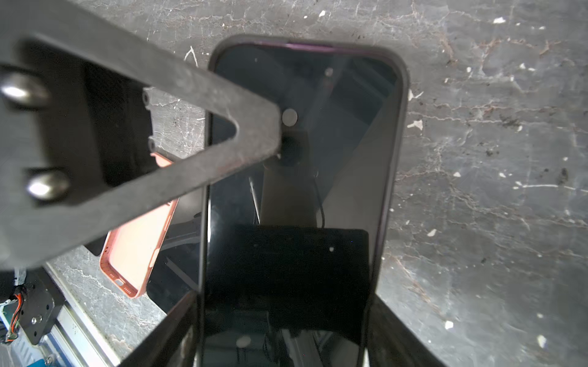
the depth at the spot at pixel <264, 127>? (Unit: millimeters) 69
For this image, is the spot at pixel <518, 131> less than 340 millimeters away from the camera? yep
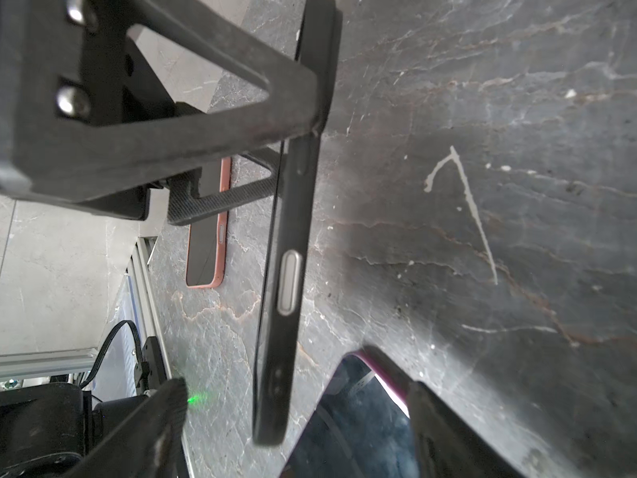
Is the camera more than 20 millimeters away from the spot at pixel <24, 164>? yep
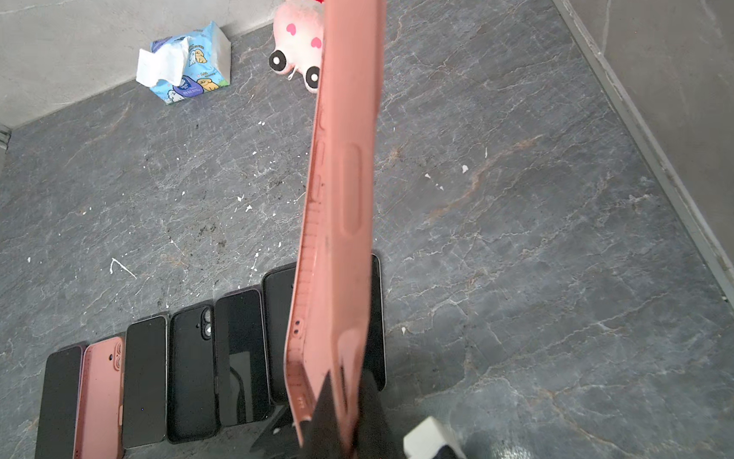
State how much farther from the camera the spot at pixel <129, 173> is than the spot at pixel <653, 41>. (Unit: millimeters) 135
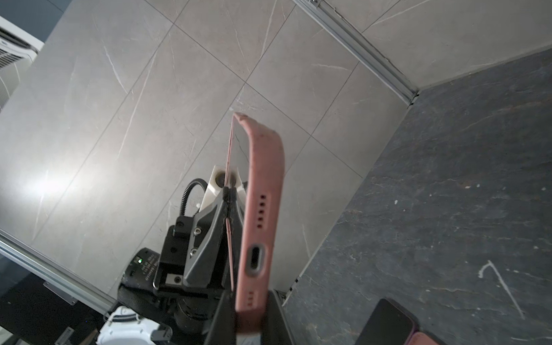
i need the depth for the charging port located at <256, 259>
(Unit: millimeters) 71
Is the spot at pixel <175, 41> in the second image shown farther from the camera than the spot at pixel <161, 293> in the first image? nope
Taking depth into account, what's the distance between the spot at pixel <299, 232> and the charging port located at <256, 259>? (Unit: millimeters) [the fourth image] 688
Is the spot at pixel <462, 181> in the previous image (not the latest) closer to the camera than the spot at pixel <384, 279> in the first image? nope
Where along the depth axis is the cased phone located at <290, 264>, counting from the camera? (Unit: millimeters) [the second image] 80
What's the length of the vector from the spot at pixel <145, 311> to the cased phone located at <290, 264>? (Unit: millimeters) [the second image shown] 434
